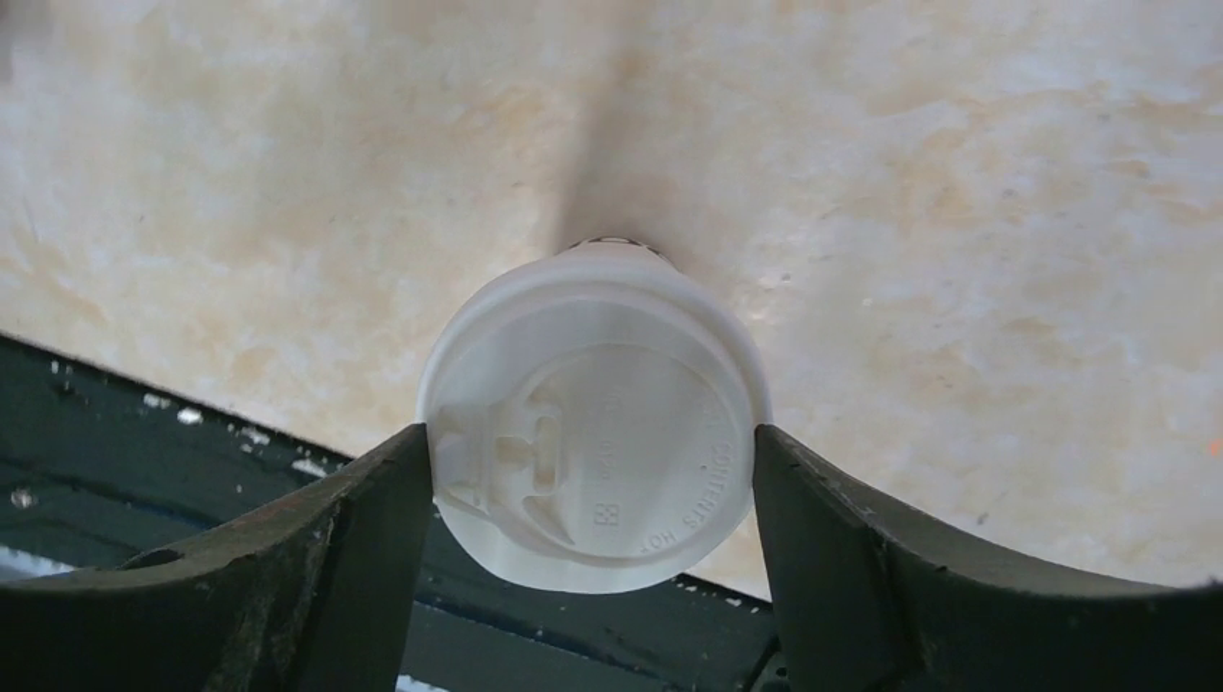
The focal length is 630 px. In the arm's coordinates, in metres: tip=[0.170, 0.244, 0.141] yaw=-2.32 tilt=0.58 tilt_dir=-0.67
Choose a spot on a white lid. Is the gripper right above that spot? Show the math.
White lid: at (592, 404)
Going straight down, the gripper lands at: (595, 436)
Offset right in the image: about 0.000 m
Offset up in the image: about 0.013 m
Image right, in the arm's axes = (cos(yaw), sin(yaw)) = (cos(-2.32), sin(-2.32)) = (-0.681, -0.732)
Image up, in the arm's axes = (-sin(yaw), cos(yaw)) = (0.732, -0.681)
Move = offset right * image right + offset up * image up = 0.000 * (-0.681, -0.732) + 0.013 * (0.732, -0.681) = (0.010, -0.009) m
Goal = tip + move = (0.170, 0.244) + (0.010, -0.009) = (0.180, 0.235) m
Length of the move = sqrt(0.010^2 + (-0.009)^2) = 0.013 m
Lined up (within 0.02 m)? 0.013 < 0.02, so yes
